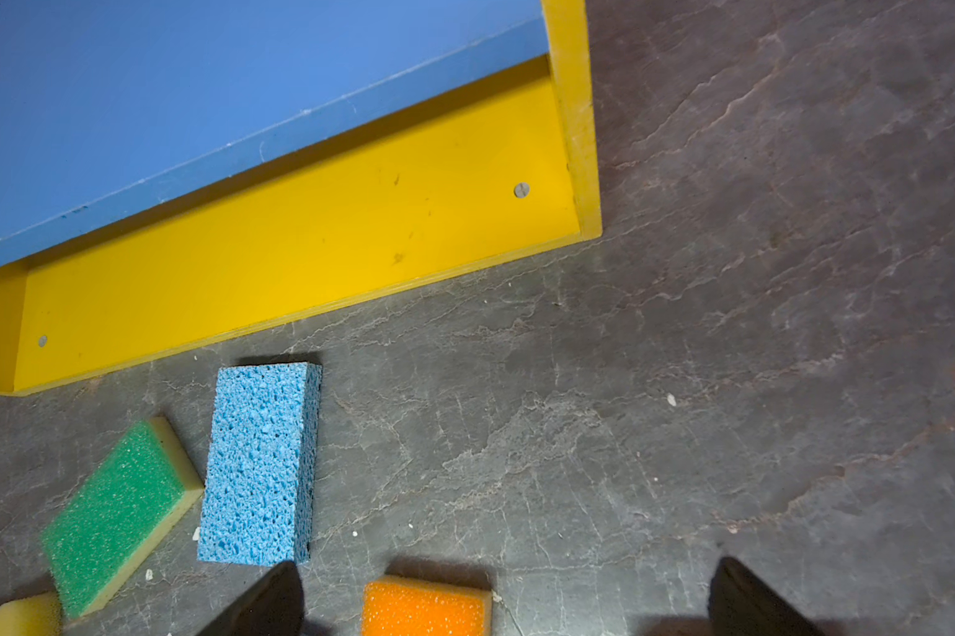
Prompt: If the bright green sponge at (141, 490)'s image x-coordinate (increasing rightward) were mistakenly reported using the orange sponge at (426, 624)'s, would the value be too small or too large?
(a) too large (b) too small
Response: (a)

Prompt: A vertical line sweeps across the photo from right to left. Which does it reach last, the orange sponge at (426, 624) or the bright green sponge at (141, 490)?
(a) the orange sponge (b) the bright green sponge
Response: (b)

